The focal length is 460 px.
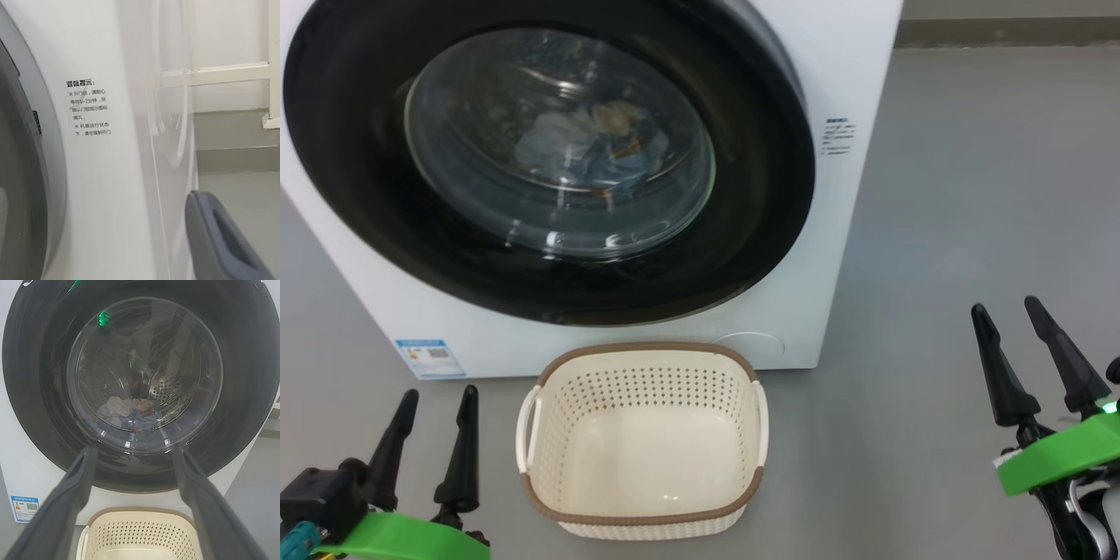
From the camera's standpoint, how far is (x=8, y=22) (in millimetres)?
328

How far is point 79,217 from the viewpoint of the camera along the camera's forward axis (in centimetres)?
39.0

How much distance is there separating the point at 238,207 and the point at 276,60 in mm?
363

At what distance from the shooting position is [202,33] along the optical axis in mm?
1146

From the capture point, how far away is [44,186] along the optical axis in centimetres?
33.7

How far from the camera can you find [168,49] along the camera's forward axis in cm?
52.1

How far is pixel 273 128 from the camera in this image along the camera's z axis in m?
1.181

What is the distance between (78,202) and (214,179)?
80.9 centimetres

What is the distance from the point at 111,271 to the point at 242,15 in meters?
0.866

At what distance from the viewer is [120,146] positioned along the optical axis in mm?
357

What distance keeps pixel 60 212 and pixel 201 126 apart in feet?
2.928

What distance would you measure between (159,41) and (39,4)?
16.8cm

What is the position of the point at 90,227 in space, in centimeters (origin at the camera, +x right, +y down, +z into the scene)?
(-4.2, 7.7, 39.2)

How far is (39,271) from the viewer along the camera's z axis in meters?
0.362

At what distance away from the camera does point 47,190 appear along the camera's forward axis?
0.341m

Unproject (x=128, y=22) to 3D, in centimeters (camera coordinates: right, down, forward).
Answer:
(-0.7, -8.7, 33.5)

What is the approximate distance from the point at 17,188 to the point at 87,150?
64 mm

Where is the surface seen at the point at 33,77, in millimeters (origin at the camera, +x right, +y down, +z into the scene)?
(-79, -47, 335)
